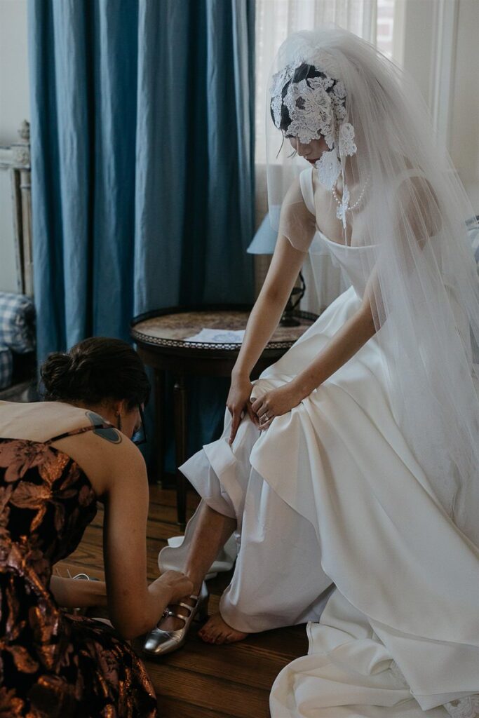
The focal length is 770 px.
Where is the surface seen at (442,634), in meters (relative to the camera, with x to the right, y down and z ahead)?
(0.43, 0.59, 1.64)

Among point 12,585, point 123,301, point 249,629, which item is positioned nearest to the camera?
point 12,585

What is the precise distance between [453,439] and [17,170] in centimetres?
208

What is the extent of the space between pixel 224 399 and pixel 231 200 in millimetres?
730

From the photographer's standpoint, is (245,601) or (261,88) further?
(261,88)

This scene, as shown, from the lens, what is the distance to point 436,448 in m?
1.74

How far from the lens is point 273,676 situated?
1.75 meters

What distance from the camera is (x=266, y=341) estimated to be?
7.17ft

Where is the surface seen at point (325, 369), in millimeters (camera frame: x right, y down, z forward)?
(211, 25, 1886)

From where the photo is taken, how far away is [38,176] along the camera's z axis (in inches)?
113

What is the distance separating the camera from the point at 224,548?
2.26 meters

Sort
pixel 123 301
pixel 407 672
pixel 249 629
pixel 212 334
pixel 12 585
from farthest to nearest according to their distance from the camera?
pixel 123 301, pixel 212 334, pixel 249 629, pixel 407 672, pixel 12 585

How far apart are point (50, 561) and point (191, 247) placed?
179 cm

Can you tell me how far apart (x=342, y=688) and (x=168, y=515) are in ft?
3.51

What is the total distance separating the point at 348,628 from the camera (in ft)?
5.89

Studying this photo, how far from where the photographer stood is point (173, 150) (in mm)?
2689

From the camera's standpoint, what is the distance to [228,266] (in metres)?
2.83

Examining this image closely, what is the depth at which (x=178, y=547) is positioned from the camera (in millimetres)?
2119

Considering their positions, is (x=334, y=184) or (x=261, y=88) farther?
(x=261, y=88)

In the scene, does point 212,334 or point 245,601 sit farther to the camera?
point 212,334

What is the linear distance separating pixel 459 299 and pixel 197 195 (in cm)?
130

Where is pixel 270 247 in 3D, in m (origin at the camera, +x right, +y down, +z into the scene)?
(0.10, -0.36, 2.45)

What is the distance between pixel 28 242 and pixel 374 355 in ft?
5.49
